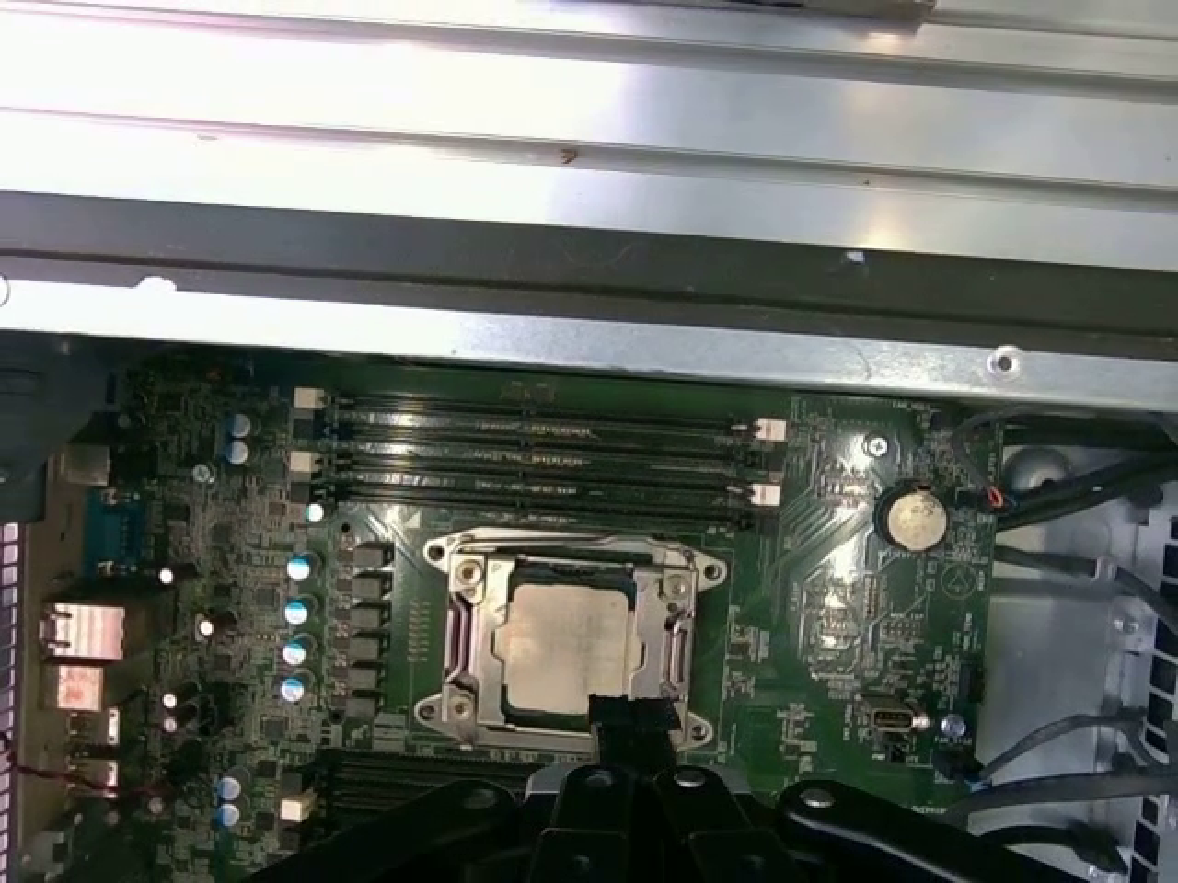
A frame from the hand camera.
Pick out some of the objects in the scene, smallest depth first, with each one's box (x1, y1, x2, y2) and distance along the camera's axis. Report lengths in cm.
1. black cable: [941, 767, 1178, 826]; 18.6 cm
2. silver CPU processor: [414, 528, 727, 754]; 24.5 cm
3. black cable: [950, 405, 1029, 510]; 24.7 cm
4. green motherboard: [87, 350, 994, 883]; 25.0 cm
5. black cable: [994, 545, 1178, 635]; 25.7 cm
6. black cable: [977, 712, 1143, 782]; 25.8 cm
7. black cable: [1123, 732, 1167, 769]; 25.8 cm
8. black cable: [998, 453, 1178, 530]; 25.9 cm
9. black cable: [979, 824, 1128, 874]; 26.0 cm
10. black cable: [1003, 416, 1174, 454]; 26.3 cm

